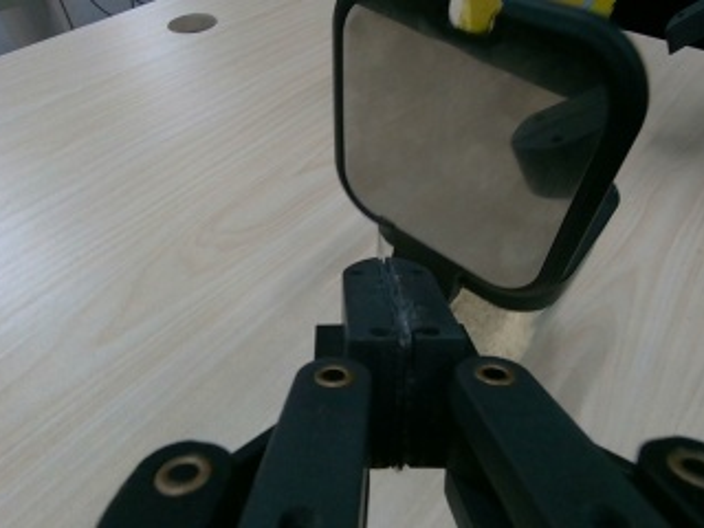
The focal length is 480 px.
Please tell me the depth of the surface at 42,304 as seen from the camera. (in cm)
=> 24.2 centimetres
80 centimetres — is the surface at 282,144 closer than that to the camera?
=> yes
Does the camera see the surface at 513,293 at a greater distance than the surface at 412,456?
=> yes
